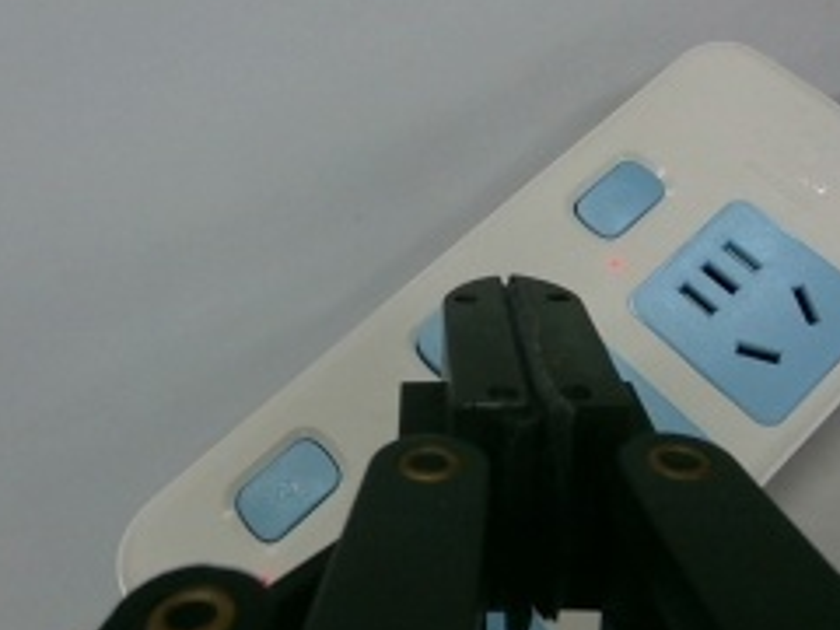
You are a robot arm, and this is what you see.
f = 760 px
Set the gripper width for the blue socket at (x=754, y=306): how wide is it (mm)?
Looks like 34 mm.
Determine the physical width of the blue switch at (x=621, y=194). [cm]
Somewhere near 1.1 cm.
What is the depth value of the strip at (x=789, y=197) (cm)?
The depth is 15.2 cm.
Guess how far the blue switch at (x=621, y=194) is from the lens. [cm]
Around 15.4 cm.
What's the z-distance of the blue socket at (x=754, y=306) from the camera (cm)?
It's roughly 14.2 cm from the lens.
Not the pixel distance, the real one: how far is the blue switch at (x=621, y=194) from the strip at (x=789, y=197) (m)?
About 0.033 m apart.
